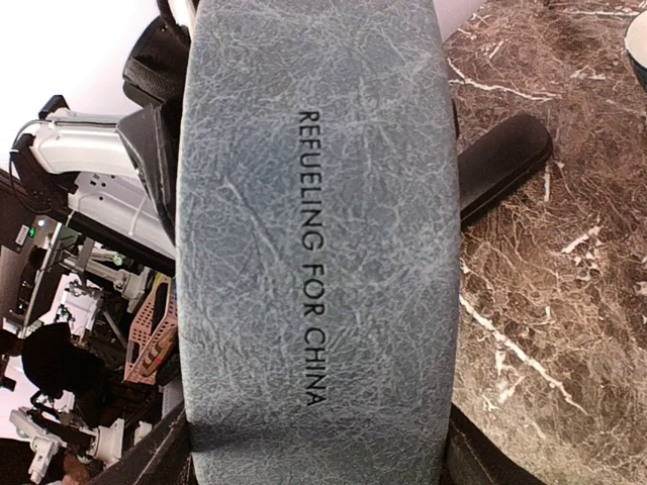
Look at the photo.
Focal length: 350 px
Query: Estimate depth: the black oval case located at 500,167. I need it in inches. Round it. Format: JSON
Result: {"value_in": 11}
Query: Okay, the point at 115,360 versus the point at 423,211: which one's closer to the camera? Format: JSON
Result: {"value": "point at 423,211"}
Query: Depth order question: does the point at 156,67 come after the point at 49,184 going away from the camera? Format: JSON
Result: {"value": false}
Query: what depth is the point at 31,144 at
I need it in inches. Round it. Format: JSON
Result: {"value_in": 11}
